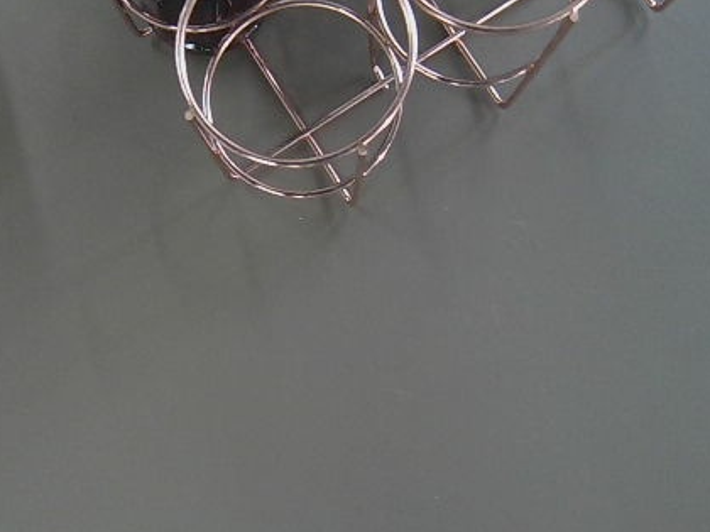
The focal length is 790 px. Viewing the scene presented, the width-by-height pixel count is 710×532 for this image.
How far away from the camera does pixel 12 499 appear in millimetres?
387

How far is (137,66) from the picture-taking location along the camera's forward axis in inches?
16.19

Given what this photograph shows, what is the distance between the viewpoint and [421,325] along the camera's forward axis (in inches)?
15.80

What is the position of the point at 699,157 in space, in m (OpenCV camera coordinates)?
(0.170, -0.053, 0.413)

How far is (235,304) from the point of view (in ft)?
1.313

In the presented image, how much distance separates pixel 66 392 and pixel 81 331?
0.033 m

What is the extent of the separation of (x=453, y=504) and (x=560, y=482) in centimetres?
5.4

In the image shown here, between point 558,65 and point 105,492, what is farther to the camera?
point 558,65

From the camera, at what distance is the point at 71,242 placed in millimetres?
401

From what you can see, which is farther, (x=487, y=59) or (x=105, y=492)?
(x=487, y=59)

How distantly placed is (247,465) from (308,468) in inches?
1.22

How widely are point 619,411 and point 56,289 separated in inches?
11.51

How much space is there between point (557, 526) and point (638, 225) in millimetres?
155

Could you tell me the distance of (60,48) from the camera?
0.411 meters

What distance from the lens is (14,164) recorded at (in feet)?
1.327

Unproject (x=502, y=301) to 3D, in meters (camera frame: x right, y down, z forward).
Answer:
(0.074, 0.018, 0.403)

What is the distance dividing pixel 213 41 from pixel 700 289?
0.270 m

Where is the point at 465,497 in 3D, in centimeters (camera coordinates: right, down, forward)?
(5.6, 11.6, 39.3)

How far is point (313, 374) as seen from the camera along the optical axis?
1.304 ft

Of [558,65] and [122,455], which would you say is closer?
[122,455]

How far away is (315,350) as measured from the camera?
399mm
